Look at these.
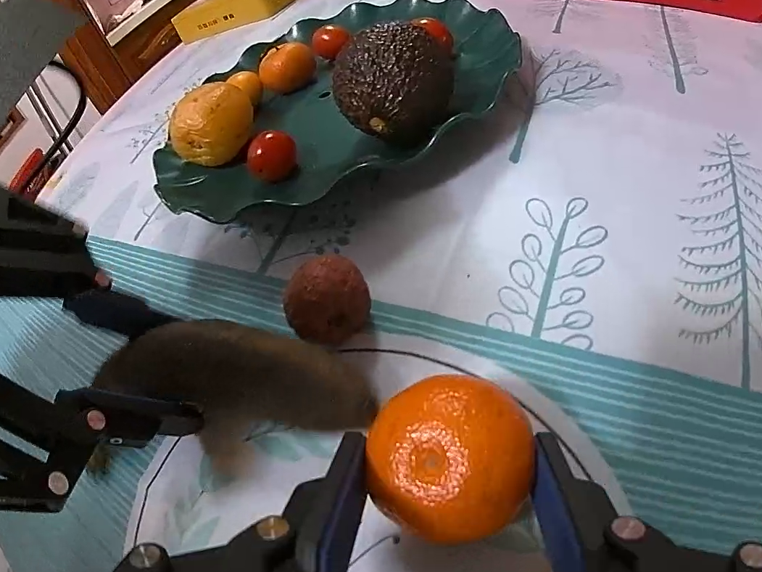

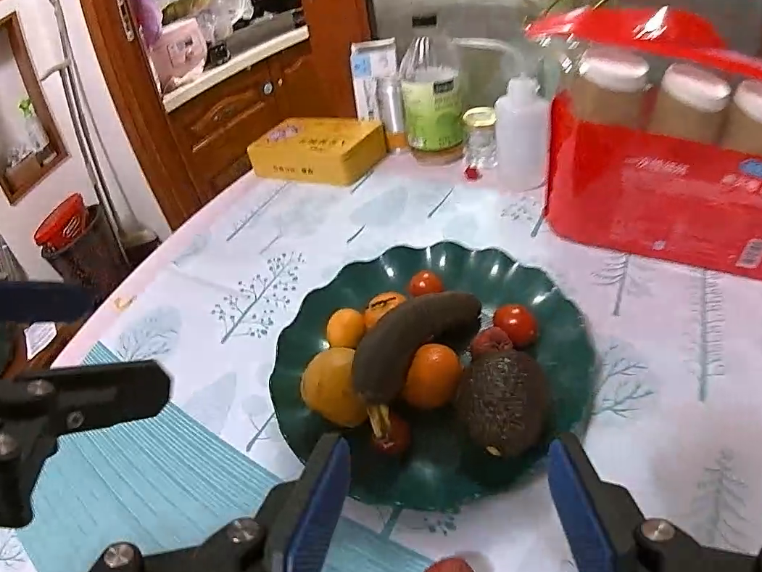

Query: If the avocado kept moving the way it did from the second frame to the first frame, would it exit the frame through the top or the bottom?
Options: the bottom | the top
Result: the top
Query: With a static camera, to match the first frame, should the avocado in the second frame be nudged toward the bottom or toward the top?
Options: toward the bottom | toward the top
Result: toward the top
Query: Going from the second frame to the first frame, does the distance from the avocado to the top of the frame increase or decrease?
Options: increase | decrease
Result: decrease
